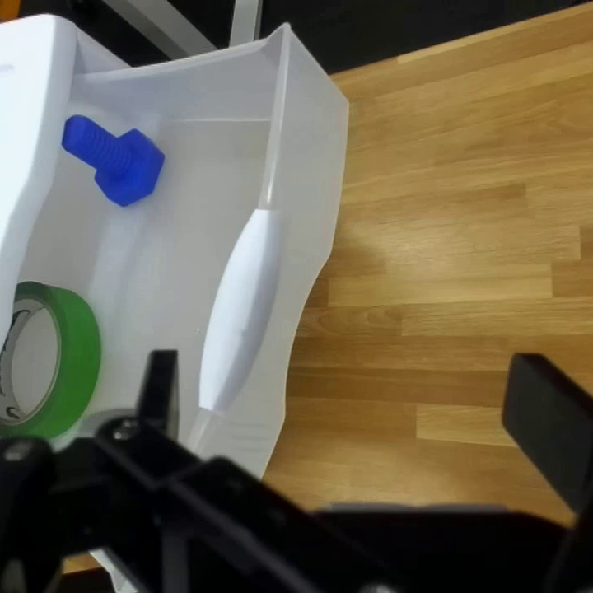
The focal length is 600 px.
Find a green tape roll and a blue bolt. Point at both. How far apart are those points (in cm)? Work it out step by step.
Green tape roll: at (77, 361), depth ~ 38.1 cm
Blue bolt: at (127, 169), depth ~ 39.0 cm
Difference across the image ~ 12.7 cm
Depth difference = 39.0 - 38.1 = 0.9 cm
Straight-line distance = sqrt(difference across the image**2 + depth difference**2) = sqrt(12.7**2 + 0.9**2) = 12.7 cm
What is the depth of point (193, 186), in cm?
38.1
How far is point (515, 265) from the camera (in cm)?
47.0
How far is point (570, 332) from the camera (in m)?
0.439
